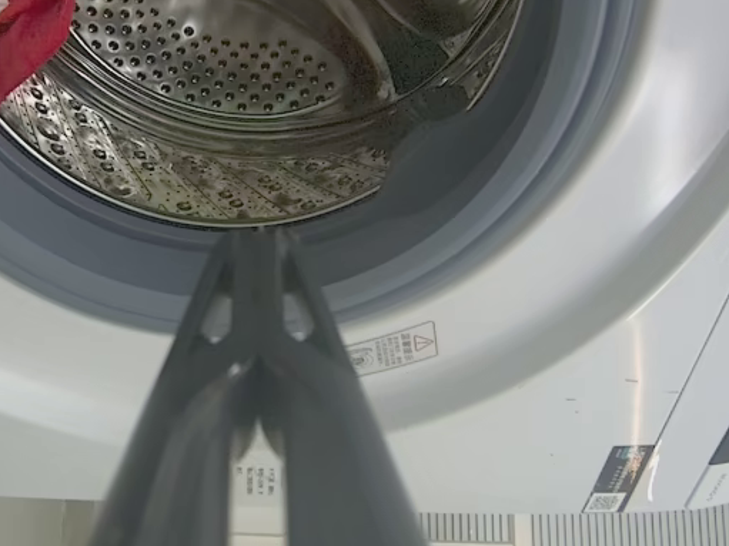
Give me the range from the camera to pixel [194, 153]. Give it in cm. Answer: I'd say 71.4 centimeters.
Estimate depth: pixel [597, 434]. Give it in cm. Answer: 42.9 centimeters, roughly.
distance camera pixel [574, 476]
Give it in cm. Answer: Around 45.2 centimeters.
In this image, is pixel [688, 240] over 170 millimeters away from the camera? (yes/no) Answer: Yes
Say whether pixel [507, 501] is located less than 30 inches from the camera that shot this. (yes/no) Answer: Yes
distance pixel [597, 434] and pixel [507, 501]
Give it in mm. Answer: I get 74 millimeters.
